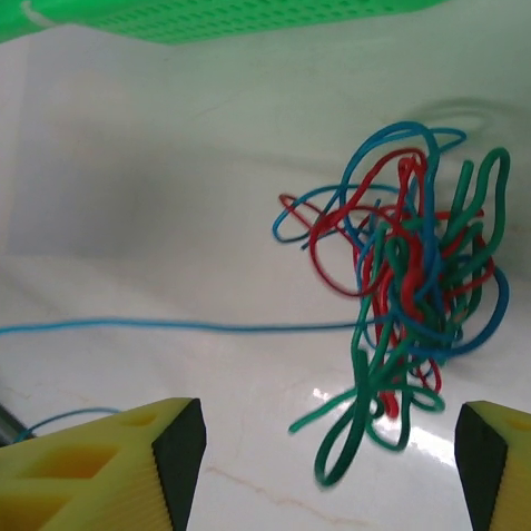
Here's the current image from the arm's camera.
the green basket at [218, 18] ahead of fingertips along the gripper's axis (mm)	141
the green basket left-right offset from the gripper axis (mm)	left by 47
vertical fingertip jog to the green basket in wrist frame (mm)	up by 83
